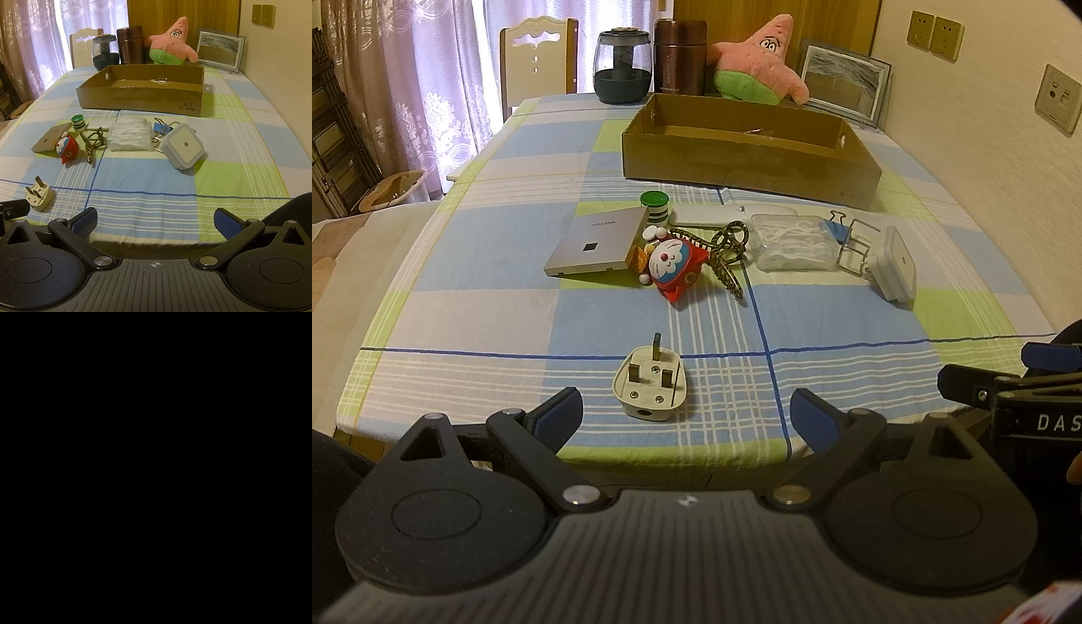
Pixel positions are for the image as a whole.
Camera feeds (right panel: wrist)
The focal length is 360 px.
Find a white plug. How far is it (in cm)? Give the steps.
Position in the image: (650, 387)
Opposite edges: (624, 409), (679, 356)
Apparent size = √((679 - 624)² + (409 - 356)²) = 76 px
True size ≈ 5.3 cm
Distance = focal length × true size / apparent size = 360 × 5.3 / 76 = 25.1 cm
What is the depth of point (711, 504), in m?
0.058
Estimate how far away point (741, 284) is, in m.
0.330
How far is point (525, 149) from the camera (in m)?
0.505
